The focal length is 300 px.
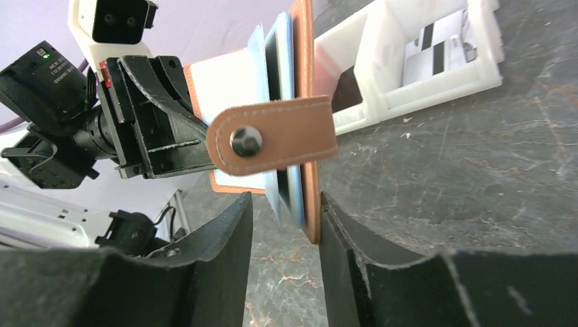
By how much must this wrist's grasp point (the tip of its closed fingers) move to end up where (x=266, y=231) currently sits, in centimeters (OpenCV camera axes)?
(-2.8, 8.1, 27.8)

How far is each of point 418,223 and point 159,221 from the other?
0.619 m

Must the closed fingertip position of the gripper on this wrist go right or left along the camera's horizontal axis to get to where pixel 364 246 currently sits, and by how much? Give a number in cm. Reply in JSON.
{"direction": "right", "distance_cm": 2.2}

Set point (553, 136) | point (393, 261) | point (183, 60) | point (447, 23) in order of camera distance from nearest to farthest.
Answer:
point (393, 261), point (553, 136), point (447, 23), point (183, 60)

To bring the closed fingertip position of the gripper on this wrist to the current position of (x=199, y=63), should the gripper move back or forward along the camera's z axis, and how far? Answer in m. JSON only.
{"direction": "forward", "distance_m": 0.064}

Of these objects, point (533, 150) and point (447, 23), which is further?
point (447, 23)

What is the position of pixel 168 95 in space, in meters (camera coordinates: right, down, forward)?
(-0.096, -0.055, 0.236)

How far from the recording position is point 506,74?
28.9cm

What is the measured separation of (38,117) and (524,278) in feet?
1.143

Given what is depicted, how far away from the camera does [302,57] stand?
0.363ft

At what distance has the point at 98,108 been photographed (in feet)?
0.887

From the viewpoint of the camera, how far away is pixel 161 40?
0.712 metres

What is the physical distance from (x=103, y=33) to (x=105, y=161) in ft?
1.983

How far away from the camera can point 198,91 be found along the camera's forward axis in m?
0.221

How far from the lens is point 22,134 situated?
32.1 centimetres

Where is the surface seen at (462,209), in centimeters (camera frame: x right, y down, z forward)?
(14.9, 3.8, 24.9)

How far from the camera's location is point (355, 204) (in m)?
0.337

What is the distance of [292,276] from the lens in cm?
34.5

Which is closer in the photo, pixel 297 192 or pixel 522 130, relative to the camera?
pixel 297 192

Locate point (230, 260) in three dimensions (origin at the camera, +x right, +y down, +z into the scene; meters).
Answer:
(-0.017, 0.028, 0.086)

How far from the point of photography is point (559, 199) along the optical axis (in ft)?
0.673

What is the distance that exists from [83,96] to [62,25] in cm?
50.9

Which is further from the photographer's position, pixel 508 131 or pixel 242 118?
pixel 508 131

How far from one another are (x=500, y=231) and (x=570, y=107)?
0.116 metres

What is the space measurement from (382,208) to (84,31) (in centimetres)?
31.0

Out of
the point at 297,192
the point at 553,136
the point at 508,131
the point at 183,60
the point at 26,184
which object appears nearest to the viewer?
the point at 297,192

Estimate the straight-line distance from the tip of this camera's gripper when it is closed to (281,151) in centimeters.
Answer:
6.2
